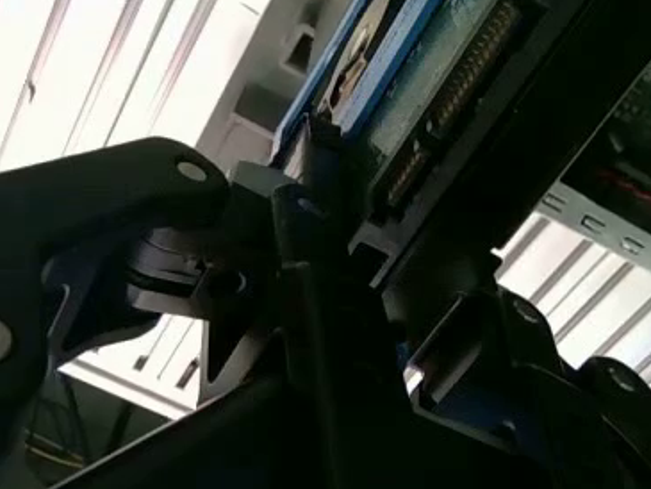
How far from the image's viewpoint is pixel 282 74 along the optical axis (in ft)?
1.51

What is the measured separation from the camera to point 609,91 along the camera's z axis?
11.2cm

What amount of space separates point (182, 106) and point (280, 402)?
0.42 metres

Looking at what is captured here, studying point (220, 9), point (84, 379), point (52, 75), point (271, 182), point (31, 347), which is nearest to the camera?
point (31, 347)

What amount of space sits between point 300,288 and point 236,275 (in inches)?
0.89

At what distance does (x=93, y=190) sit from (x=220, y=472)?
0.04 m

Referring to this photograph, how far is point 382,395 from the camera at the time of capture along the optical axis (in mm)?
81

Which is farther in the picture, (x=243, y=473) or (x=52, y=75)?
(x=52, y=75)

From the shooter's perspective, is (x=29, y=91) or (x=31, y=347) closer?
(x=31, y=347)

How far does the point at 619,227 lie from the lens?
1.041ft

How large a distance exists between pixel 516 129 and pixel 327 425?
65 mm

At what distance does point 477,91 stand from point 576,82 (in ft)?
0.05

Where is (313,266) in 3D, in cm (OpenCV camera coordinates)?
(-0.2, 0.3, 9.9)

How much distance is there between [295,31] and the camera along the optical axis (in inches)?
16.20

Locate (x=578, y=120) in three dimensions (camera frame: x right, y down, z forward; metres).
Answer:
(0.042, -0.020, 0.115)

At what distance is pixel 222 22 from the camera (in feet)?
1.48

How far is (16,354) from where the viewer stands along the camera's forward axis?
0.07m

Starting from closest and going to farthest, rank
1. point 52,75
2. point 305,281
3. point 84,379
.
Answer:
point 305,281 → point 52,75 → point 84,379

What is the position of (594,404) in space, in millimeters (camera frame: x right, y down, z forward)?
(37, 22, 98)

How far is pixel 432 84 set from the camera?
128 mm

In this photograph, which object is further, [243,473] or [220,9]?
[220,9]

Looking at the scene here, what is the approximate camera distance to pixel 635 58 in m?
0.11

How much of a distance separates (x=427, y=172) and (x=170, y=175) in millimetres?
45
